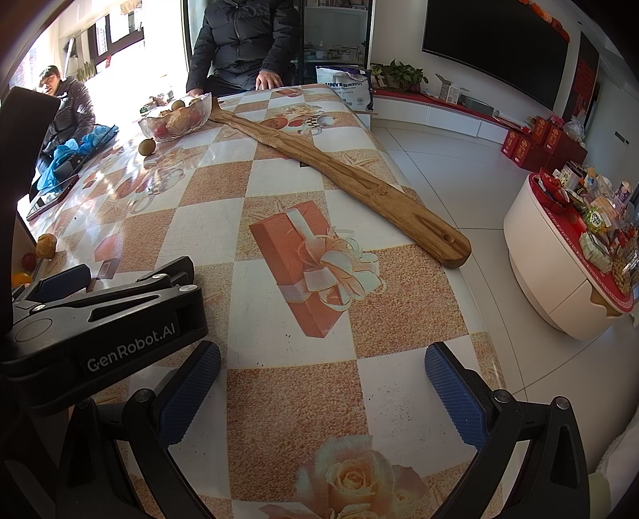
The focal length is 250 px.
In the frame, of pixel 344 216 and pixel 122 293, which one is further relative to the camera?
pixel 344 216

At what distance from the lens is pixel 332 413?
9.6 centimetres

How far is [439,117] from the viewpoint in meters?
1.539

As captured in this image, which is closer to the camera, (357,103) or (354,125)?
(354,125)

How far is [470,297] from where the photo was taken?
129mm

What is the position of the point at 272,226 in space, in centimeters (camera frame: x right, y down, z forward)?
(-3.4, -3.1, 16.3)

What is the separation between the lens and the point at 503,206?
1117 millimetres

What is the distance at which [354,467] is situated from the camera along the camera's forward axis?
0.263 feet

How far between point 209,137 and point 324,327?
30.0cm

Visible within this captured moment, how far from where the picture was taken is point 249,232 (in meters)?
0.160

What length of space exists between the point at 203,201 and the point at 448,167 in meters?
1.563

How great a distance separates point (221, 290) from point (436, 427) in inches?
5.27

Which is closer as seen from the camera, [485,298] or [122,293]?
[122,293]

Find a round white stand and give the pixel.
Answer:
[559,260]

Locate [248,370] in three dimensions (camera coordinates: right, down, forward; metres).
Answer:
(-0.035, 0.047, 0.108)

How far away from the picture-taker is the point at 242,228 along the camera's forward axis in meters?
0.162

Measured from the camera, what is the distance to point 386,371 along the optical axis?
10.7cm

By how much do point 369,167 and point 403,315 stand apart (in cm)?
14.3
